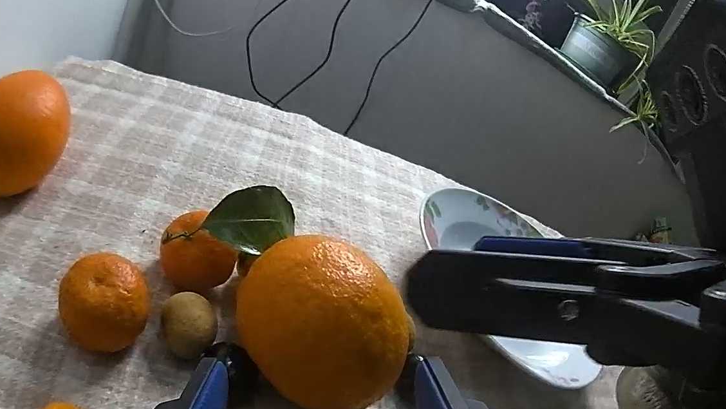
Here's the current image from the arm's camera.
Q1. the large orange at (322, 318) broader than 13 cm
Yes or no?
A1. No

Q2. How far does the camera sit from the yellow-green fruit at (186, 318)?
A2. The yellow-green fruit at (186, 318) sits about 15.0 cm away.

